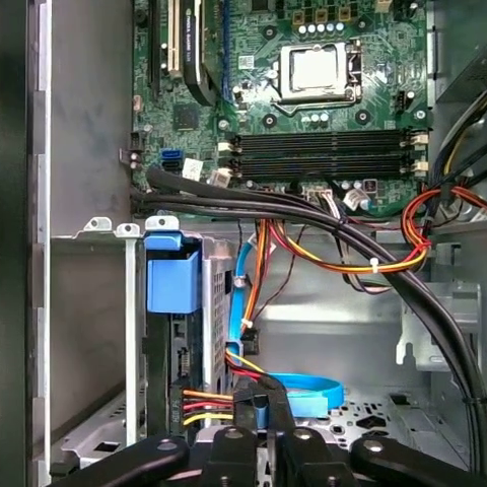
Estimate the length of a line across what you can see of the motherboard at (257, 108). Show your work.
Real span ≈ 24.2 cm
Opposite edges: (133, 108), (427, 108)
Apparent span = 427 − 133 = 294 px
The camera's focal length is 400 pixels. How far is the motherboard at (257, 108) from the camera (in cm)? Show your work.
Distance from the camera = focal length × real span / apparent span = 400 × 24.2 / 294 = 32.9 cm
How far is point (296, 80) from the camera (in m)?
0.326
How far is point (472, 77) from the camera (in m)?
0.277
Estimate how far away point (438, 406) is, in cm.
30.0
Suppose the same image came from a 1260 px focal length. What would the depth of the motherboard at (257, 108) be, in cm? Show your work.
Distance from the camera = focal length × real span / apparent span = 1260 × 24.2 / 294 = 103.7 cm
